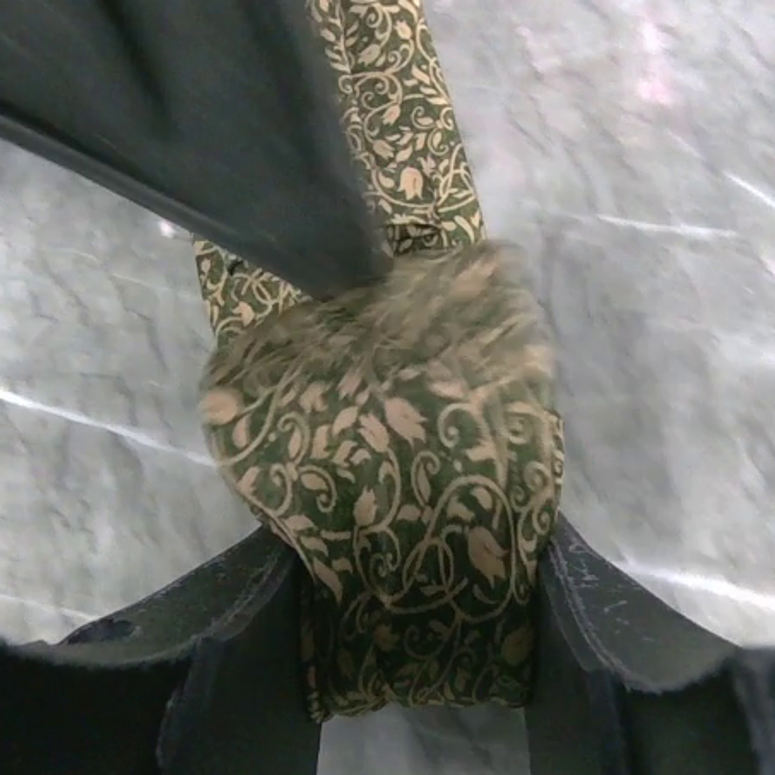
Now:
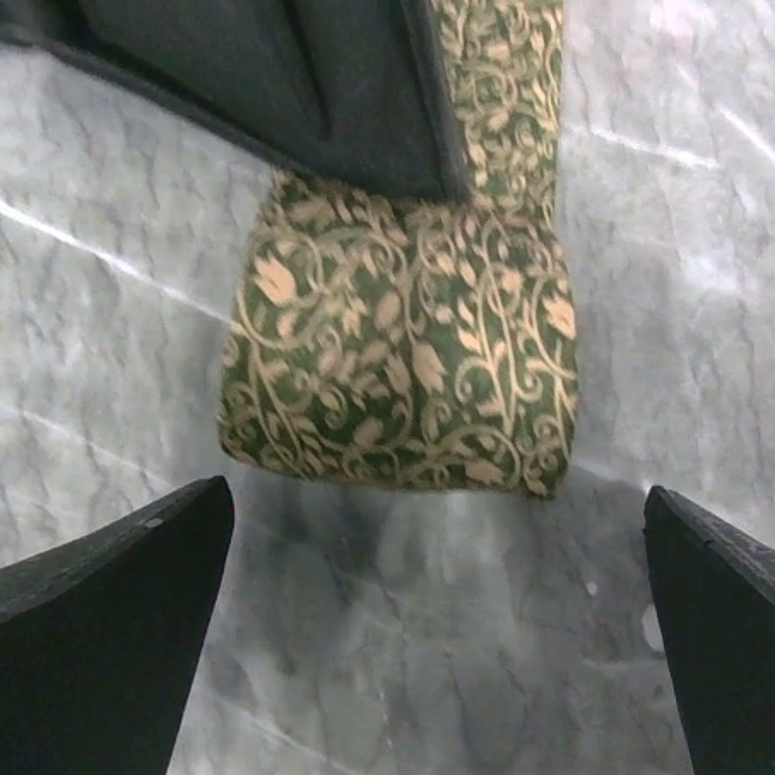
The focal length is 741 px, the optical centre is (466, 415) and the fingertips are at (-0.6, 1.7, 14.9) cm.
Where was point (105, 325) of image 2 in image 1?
[132, 504]
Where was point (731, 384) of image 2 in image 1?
out of view
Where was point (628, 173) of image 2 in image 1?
[646, 257]
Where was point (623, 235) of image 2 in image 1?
[653, 323]
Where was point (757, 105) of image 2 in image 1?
[764, 165]
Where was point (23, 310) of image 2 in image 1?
[44, 501]
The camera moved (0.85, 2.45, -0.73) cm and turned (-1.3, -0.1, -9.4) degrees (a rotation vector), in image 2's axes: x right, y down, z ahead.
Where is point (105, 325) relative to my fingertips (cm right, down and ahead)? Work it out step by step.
Match in image 1: (132, 504)
Lens distortion: small
Without the rotation = (132, 504) rotated by (1.3, 0.1, 9.4) degrees = (125, 432)
Disparity in y = 432 - 325 = 107 px
Pixels from centre = 432 - 415 = 17 px
Depth = (focal length * move down - pixels from centre * move ahead) / disparity = (741 * 2.45 - 17 * (-0.73)) / 107 = (1815.45 - (-12.41)) / 107 = 1827.86 / 107 = 17.1 cm
Right of the camera = (x - centre x) * depth / focal length = (105 - 466) * 17.1 / 741 = -8.3 cm
Down from the camera = (y - centre y) * depth / focal length = (325 - 415) * 17.1 / 741 = -2.1 cm
From the fingertips = (right, down, depth) - fingertips = (-8.3, -2.1, 17.1) - (-0.6, 1.7, 14.9) = (-7.7, -3.8, 2.2) cm
Between the fingers? no
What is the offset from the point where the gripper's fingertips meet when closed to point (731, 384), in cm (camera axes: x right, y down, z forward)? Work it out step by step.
Match in image 1: out of view, so can't triangulate
Estimated depth: about 16.2 cm
Right of the camera = (x - centre x) * depth / focal length = (731 - 466) * 16.2 / 741 = 5.8 cm
Down from the camera = (y - centre y) * depth / focal length = (384 - 415) * 16.2 / 741 = -0.7 cm
From the fingertips = (right, down, depth) - fingertips = (5.8, -0.7, 16.2) - (-0.6, 1.7, 14.9) = (6.4, -2.4, 1.3) cm
Between the fingers? no
